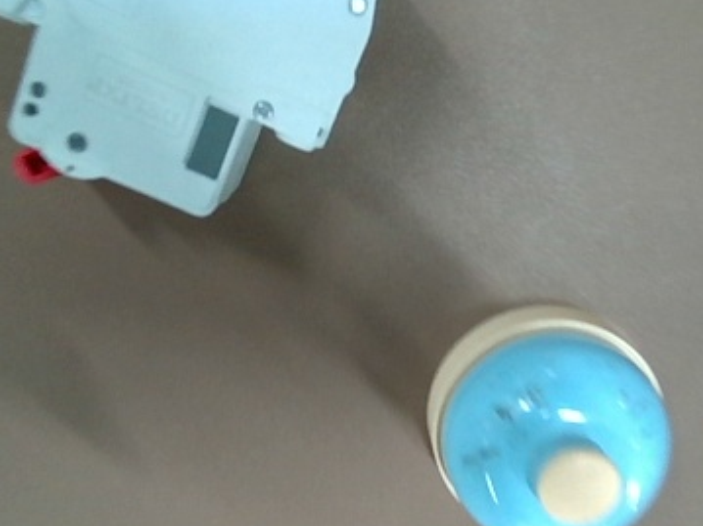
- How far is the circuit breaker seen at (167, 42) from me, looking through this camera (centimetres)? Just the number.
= 15.6
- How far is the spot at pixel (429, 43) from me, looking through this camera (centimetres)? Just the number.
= 18.9
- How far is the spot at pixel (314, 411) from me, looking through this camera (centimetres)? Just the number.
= 21.1
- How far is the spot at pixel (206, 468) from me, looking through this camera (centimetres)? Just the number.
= 21.6
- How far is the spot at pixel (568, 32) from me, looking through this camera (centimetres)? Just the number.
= 18.8
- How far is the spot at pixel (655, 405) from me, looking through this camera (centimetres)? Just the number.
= 18.1
